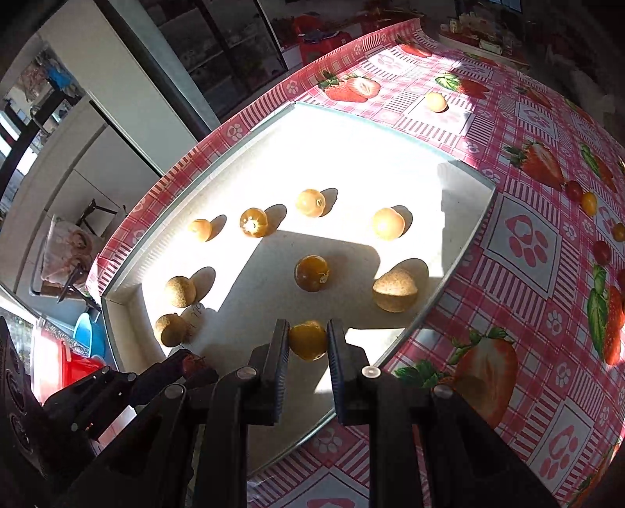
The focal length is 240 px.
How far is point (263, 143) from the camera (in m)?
0.213
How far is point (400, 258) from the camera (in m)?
0.147
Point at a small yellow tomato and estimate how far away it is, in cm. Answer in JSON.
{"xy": [309, 339], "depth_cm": 11.1}
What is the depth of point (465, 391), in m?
0.105
